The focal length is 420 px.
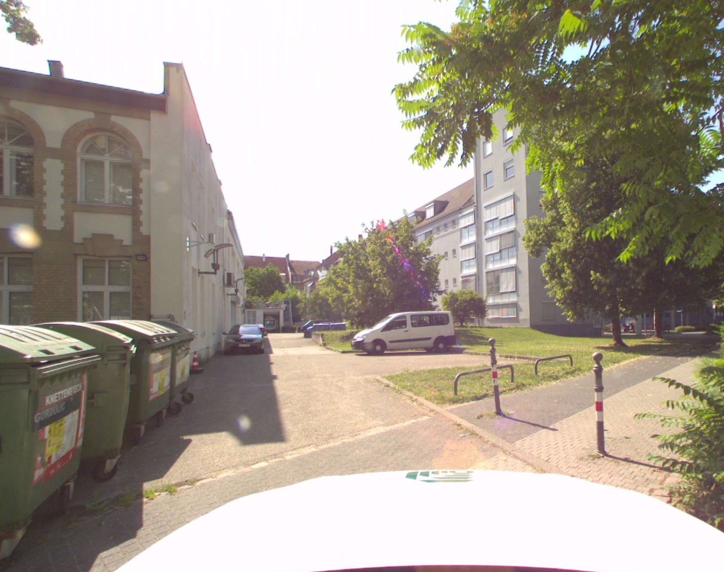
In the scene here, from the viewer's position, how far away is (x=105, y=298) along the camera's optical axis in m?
13.0

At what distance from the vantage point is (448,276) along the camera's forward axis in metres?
44.7

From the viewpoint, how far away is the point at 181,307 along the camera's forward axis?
512 inches

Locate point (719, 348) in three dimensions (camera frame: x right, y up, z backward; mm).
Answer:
(4143, -705, -4166)

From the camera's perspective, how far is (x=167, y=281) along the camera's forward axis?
13.0 m

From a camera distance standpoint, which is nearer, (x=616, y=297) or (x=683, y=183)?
(x=683, y=183)

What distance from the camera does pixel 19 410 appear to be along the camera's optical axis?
9.46 ft

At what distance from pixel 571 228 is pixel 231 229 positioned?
2421 cm

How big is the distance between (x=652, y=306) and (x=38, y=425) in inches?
714

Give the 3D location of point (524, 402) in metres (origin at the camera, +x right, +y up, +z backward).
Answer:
(2.68, -1.87, -6.36)

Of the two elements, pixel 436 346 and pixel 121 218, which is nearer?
pixel 121 218

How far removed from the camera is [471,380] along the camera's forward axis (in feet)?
27.5

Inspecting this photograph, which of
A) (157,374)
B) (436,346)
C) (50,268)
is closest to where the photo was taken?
(157,374)

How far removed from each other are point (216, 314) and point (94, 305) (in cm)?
865

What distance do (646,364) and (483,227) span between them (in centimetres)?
2933

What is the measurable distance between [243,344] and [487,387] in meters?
14.6

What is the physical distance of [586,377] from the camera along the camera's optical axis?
881 centimetres

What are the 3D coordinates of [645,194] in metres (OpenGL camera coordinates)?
(2.51, 0.82, -3.37)

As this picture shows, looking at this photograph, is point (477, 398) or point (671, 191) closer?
point (671, 191)

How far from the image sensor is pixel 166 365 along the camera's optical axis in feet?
20.7

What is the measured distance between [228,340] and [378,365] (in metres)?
9.99

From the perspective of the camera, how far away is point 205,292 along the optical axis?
1796cm

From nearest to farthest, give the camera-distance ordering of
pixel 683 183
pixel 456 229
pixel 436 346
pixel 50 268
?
pixel 683 183 < pixel 50 268 < pixel 436 346 < pixel 456 229
